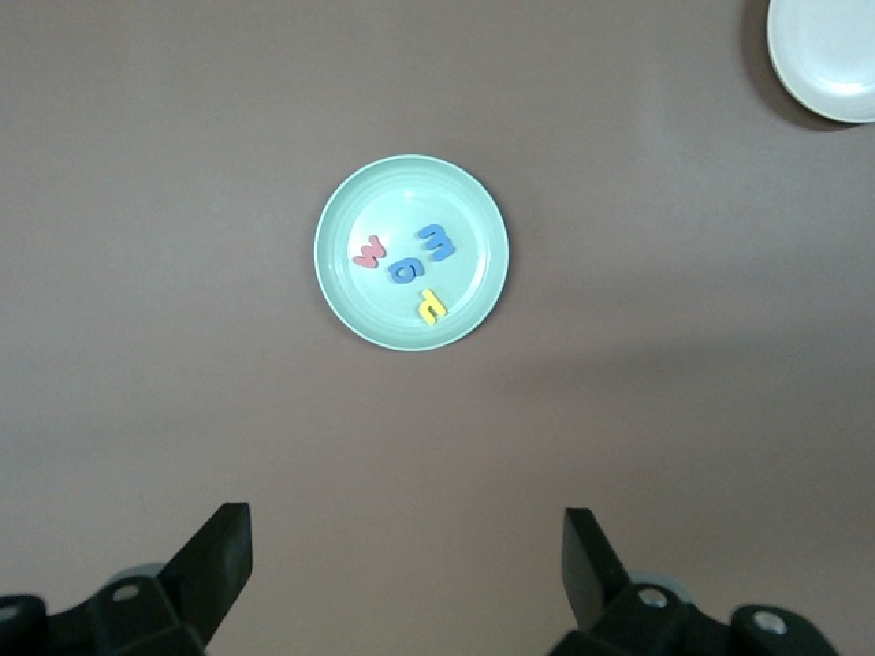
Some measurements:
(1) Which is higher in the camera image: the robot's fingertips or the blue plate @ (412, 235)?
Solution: the blue plate @ (412, 235)
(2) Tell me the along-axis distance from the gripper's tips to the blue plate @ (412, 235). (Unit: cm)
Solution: 41.0 centimeters
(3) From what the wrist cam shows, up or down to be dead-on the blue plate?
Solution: up
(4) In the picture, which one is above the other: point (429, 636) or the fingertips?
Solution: the fingertips
